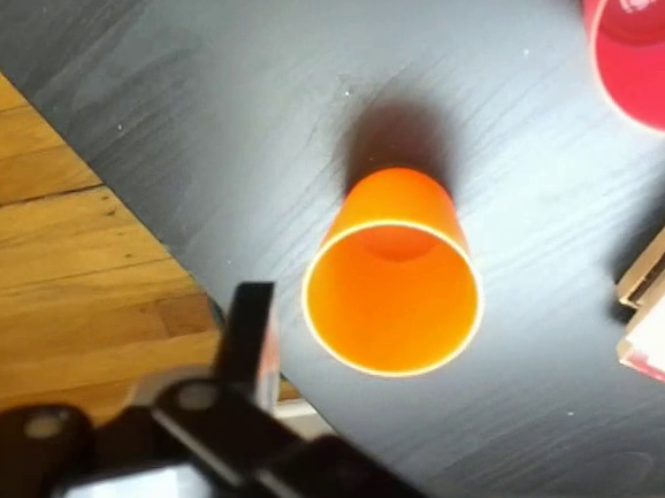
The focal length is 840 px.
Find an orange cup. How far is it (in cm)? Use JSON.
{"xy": [394, 299], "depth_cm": 41.8}
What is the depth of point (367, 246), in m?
0.442
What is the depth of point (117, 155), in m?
0.432
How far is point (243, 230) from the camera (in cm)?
44.5
